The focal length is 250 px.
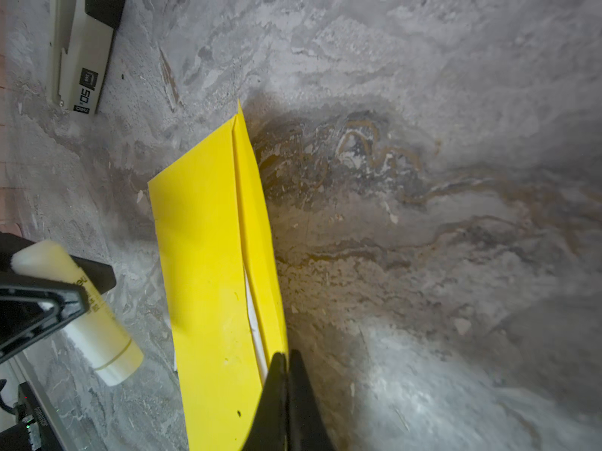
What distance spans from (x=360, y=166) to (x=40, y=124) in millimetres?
464

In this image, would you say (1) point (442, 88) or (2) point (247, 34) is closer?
(1) point (442, 88)

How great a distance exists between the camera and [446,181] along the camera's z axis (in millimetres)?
104

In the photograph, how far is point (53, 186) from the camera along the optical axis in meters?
0.32

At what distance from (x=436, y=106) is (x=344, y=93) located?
4.0 centimetres

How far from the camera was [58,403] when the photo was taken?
34.0 cm

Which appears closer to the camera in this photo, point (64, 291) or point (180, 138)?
point (64, 291)

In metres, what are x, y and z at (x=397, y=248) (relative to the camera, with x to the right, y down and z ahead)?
(0.042, 0.009, 0.114)

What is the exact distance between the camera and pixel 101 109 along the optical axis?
23.8cm

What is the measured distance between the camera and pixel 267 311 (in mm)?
134

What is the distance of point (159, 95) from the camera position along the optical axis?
19.1 cm

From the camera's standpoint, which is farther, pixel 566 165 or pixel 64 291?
pixel 64 291

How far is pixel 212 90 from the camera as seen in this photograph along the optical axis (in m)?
0.16

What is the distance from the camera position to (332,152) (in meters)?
0.13

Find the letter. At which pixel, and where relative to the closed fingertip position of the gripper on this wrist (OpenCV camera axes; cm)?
(253, 324), offset (-1.9, 0.3, 4.6)

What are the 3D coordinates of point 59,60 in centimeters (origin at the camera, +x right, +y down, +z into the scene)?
(-22.9, -14.7, 22.1)

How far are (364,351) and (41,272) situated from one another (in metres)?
0.18

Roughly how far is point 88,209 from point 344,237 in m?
0.29
